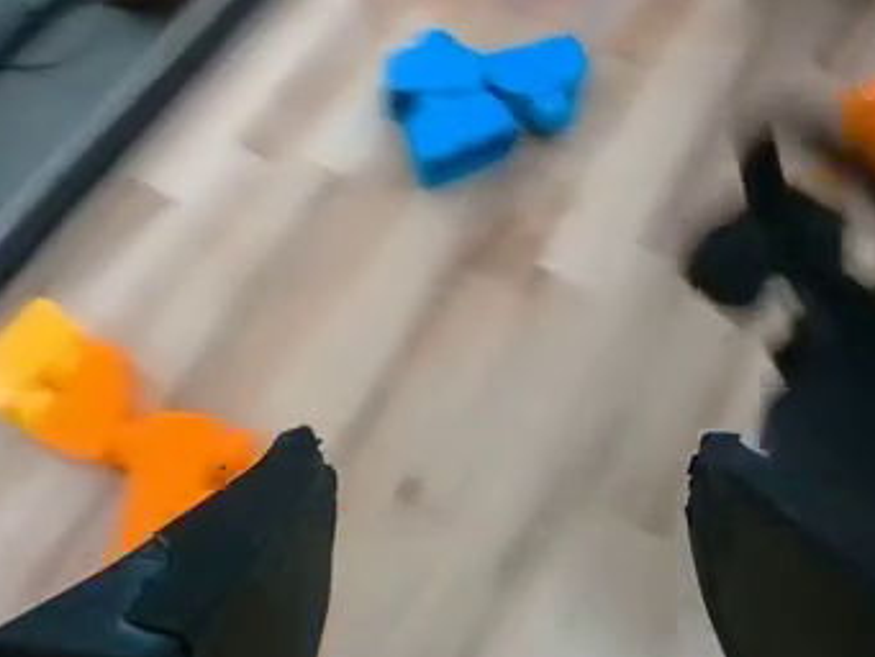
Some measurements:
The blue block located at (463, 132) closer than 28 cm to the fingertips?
Nope.

